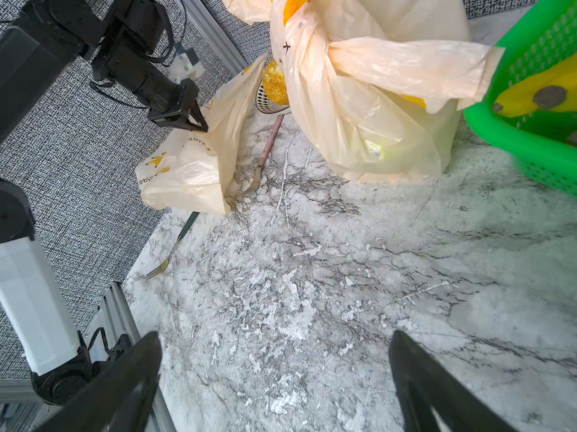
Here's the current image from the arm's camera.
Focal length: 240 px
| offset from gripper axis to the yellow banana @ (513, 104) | 7 in to the right, 3 in up |
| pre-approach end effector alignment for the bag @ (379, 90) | 3 in to the right, 3 in up |
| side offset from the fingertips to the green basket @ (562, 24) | 10 in to the right |
